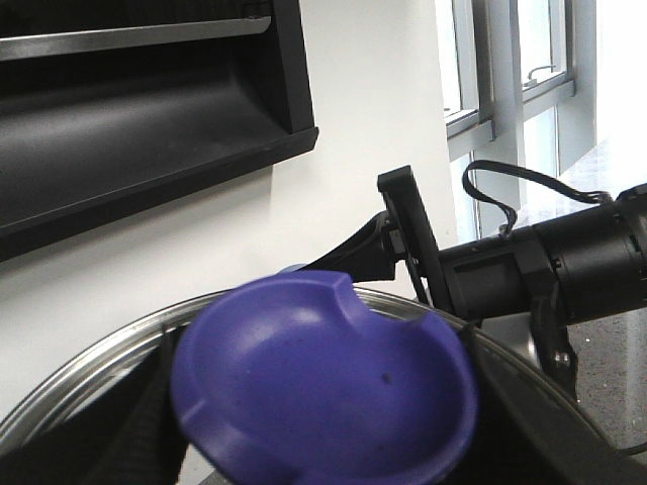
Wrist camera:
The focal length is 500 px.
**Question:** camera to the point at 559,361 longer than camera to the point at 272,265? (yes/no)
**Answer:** no

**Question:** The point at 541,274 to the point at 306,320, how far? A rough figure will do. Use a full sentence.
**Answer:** Between the point at 541,274 and the point at 306,320, the distance is 18 centimetres.

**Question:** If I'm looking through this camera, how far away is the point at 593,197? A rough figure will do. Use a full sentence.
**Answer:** As far as I can tell, the point at 593,197 is 29 centimetres from the camera.

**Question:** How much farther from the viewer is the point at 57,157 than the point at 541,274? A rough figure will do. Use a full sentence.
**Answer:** Depth-wise, the point at 57,157 exceeds the point at 541,274 by 11 centimetres.

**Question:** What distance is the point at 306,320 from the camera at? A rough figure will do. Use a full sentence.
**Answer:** Looking through the camera, the point at 306,320 is about 10 centimetres away.

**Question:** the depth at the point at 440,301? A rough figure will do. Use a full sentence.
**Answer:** The distance between the lens and the point at 440,301 is 26 centimetres.

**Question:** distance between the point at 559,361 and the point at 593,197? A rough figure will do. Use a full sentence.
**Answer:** The distance from the point at 559,361 to the point at 593,197 is 13 centimetres.

